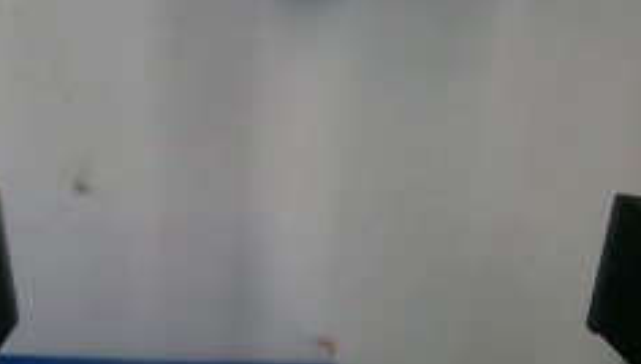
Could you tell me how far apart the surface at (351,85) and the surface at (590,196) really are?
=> 0.120 m
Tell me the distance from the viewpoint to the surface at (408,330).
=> 0.286 m
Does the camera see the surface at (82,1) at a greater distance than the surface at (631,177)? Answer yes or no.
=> no
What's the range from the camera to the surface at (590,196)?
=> 0.280 m
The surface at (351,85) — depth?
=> 0.254 m
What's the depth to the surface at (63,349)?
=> 0.268 m
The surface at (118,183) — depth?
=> 0.251 m
